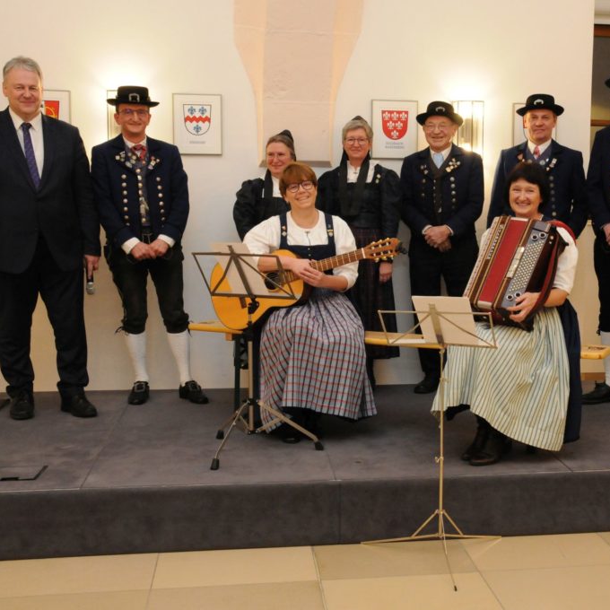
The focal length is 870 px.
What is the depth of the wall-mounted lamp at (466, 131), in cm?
523.4
